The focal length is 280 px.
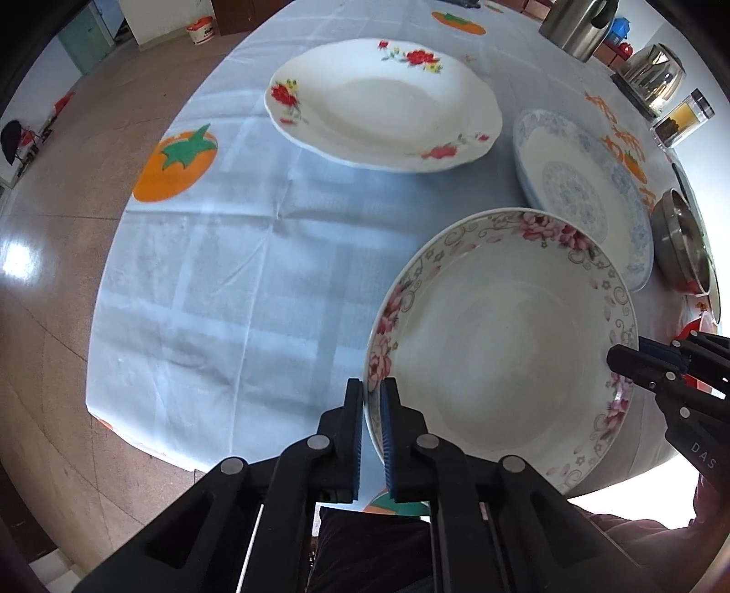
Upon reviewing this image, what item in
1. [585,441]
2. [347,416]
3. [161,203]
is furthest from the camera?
[161,203]

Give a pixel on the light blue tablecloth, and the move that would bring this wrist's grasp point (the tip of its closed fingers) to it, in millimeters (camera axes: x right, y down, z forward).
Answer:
[219,273], offset (-92, -60, 25)

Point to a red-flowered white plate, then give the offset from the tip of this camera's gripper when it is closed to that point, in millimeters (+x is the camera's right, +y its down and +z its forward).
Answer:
(383,105), offset (13, -204, 51)

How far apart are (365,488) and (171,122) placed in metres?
0.35

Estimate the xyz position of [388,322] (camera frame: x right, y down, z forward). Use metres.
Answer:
(0.009, 0.004, 0.129)

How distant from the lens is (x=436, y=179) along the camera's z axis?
0.571 ft

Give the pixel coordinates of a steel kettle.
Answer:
(580, 20)

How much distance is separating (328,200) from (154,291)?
13.4 centimetres

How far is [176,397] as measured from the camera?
14.2 cm

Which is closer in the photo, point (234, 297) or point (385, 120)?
point (234, 297)

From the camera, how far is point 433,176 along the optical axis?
6.86 inches

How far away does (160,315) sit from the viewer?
0.15 metres

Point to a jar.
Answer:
[682, 116]

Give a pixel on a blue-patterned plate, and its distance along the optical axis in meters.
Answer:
(583,192), 0.181 meters

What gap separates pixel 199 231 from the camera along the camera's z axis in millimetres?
159

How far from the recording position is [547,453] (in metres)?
0.14

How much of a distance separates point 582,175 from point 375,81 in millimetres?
211

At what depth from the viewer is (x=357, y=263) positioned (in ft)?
0.53

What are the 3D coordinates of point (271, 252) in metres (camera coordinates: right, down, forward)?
(-0.058, -0.037, 0.160)

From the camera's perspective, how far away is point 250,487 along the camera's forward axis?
0.06 m

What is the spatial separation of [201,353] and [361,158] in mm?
150

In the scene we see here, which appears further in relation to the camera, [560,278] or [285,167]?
[285,167]
